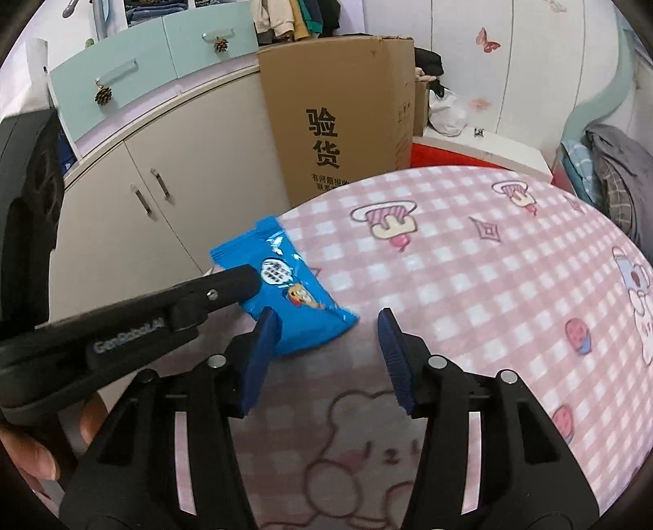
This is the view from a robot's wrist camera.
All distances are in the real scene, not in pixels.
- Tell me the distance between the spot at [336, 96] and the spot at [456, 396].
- 29.4 in
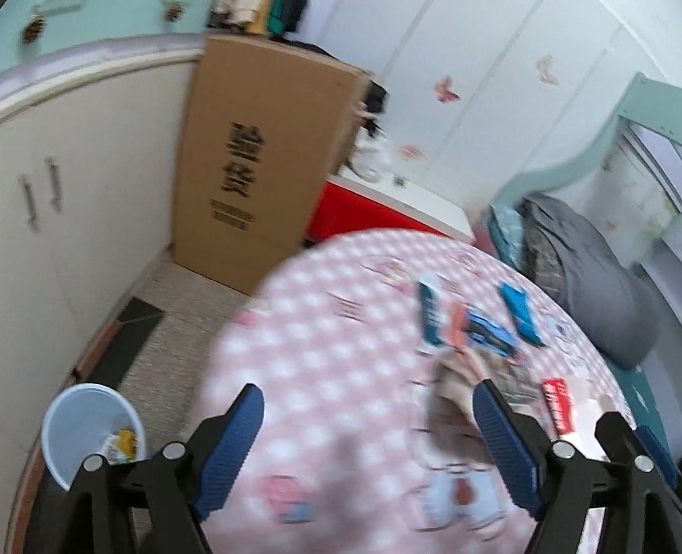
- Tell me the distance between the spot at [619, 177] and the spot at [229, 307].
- 77.9 in
